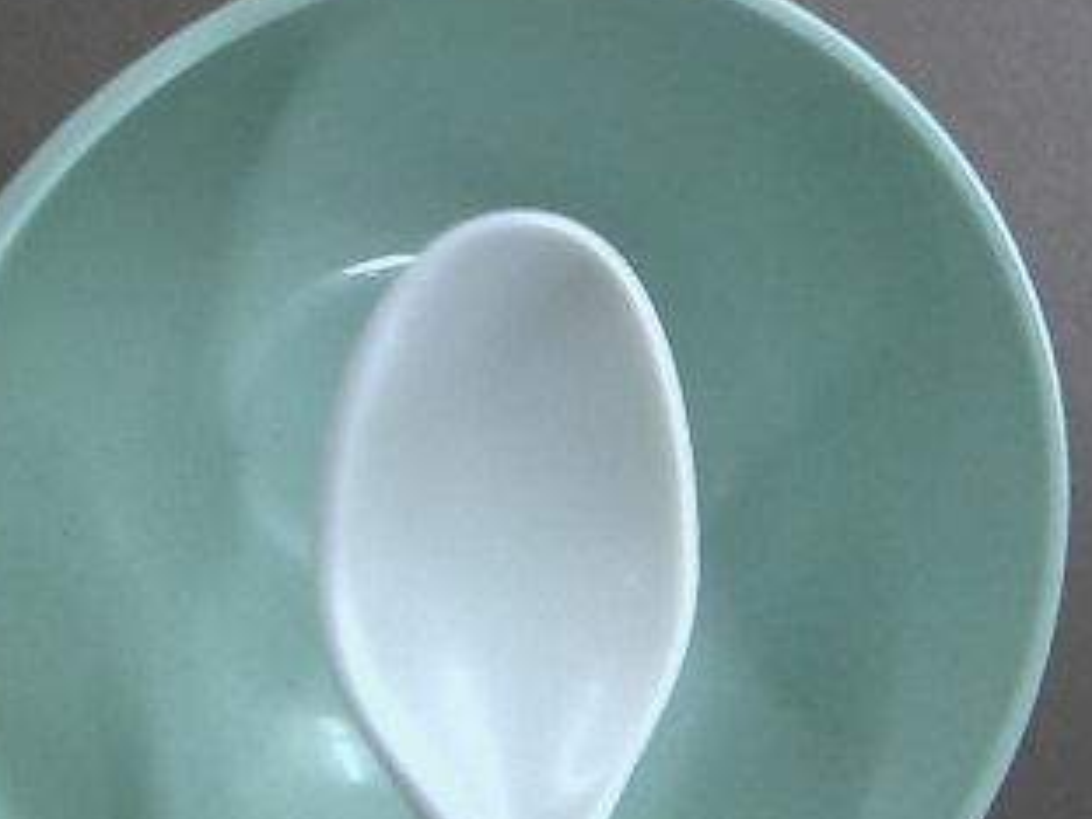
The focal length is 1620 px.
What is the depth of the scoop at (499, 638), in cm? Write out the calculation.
Physical size ≈ 3.3 cm
Opposite edges: (327, 638), (687, 638)
Size in pixels = 687 − 327 = 360 px
Depth = focal length × physical size / size in pixels = 1620 × 3.3 / 360 = 14.8 cm
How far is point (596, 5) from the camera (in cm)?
17.8
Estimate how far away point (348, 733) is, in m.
0.22
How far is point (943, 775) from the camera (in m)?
0.20
